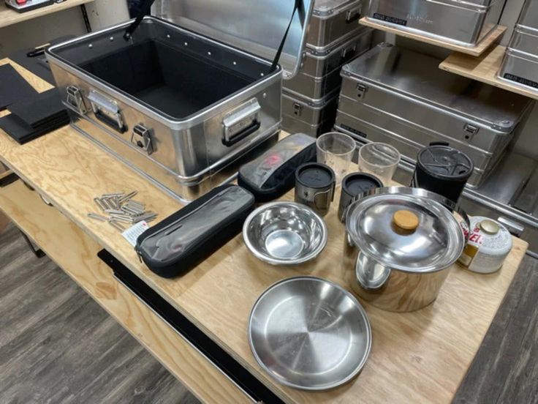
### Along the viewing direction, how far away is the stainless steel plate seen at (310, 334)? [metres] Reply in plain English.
Looking through the camera, the stainless steel plate seen at (310, 334) is about 1.022m away.

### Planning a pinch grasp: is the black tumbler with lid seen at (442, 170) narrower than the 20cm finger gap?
yep

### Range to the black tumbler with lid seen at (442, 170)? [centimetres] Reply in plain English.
The z-distance from the camera to the black tumbler with lid seen at (442, 170) is 107.0cm.

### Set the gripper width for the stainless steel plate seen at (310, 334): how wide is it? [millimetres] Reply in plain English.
The estimated width of the stainless steel plate seen at (310, 334) is 217mm.

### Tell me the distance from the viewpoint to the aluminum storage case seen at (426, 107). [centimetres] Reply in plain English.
From where the picture was taken, the aluminum storage case seen at (426, 107) is about 195.5cm away.

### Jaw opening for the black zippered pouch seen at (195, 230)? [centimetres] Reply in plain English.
The black zippered pouch seen at (195, 230) has a width of 10.2cm.

